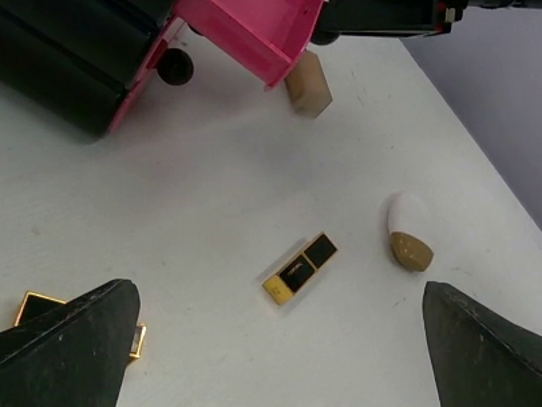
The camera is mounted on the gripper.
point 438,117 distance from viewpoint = 73.0 centimetres
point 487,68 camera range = 77.3 centimetres
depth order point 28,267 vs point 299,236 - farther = point 299,236
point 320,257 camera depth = 44.8 centimetres
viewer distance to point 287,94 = 57.3 centimetres
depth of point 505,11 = 73.7 centimetres
